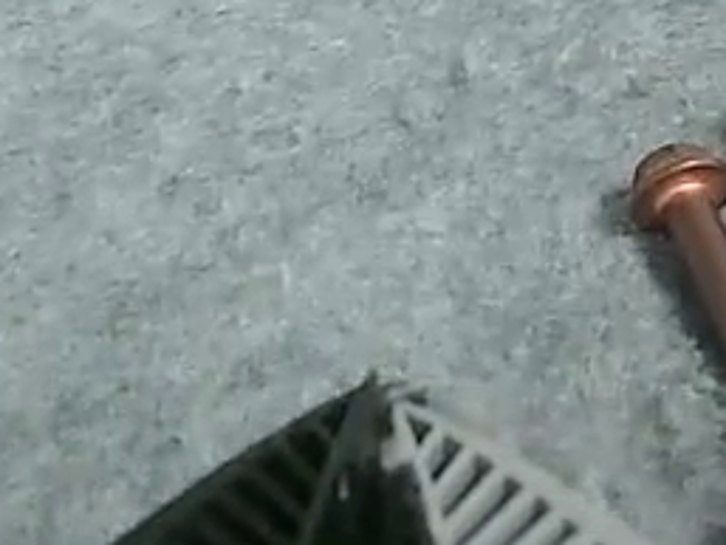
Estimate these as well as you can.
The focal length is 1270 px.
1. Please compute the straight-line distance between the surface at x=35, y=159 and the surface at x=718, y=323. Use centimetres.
16.3 cm
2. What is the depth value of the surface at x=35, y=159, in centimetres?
29.8 cm
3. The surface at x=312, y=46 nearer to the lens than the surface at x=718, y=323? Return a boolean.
False
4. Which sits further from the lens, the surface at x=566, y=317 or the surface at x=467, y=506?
The surface at x=566, y=317
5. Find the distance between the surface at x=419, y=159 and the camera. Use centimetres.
26.7 cm
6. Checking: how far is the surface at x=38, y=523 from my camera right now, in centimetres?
23.3 cm
